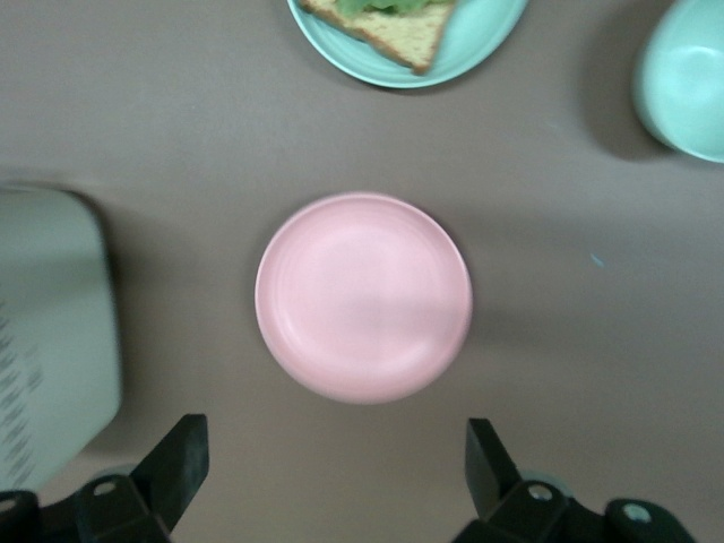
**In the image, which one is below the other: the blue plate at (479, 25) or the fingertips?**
The fingertips

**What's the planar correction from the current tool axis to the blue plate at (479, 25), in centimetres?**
10.3 centimeters to the right, then 25.1 centimeters up

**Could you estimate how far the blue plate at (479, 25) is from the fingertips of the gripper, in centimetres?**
About 34.8 centimeters

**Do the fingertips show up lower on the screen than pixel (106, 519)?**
No

